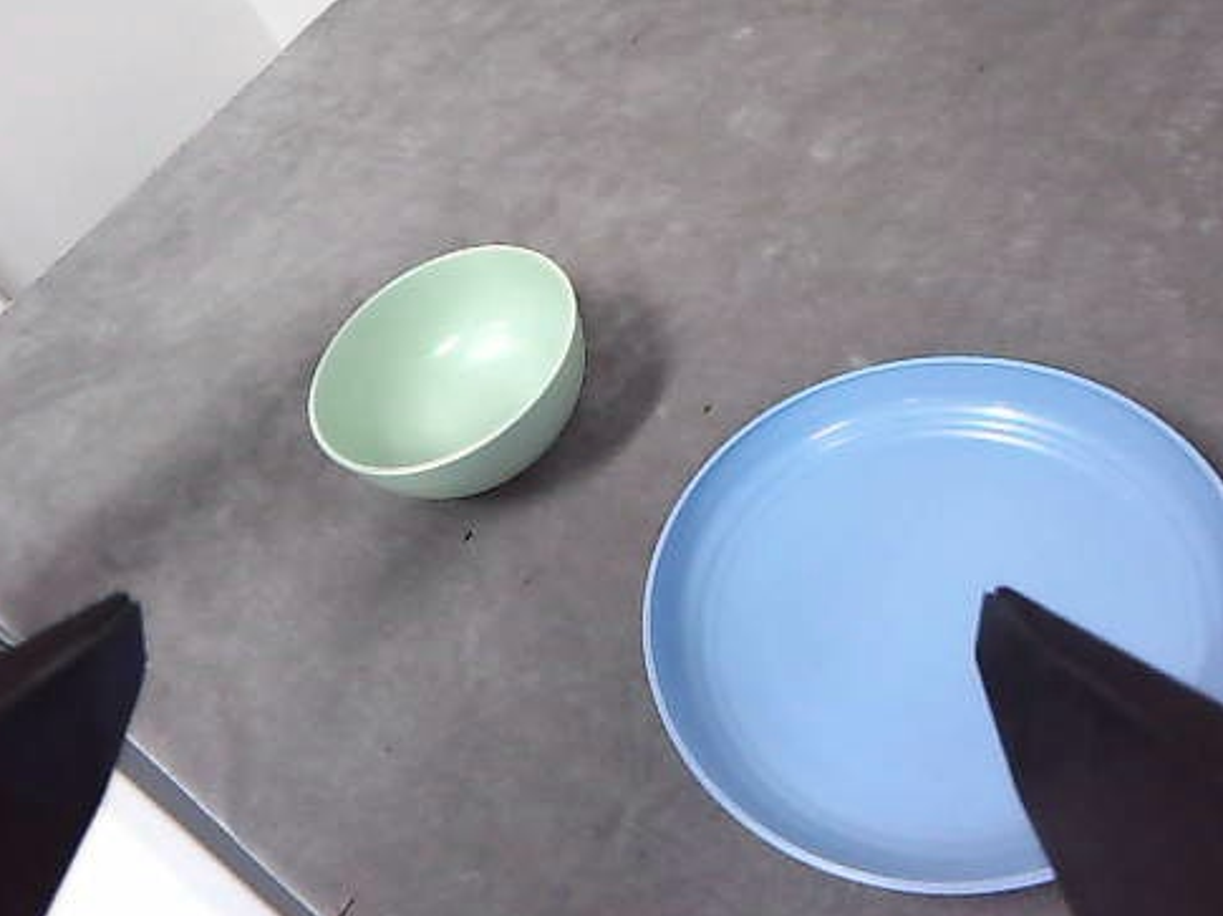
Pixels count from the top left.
The vertical direction in the picture that takes the green bowl seen at (x=447, y=384) to the blue plate seen at (x=833, y=548) is down.
Compared with the green bowl seen at (x=447, y=384), the blue plate seen at (x=833, y=548) sits to the right in the photo.
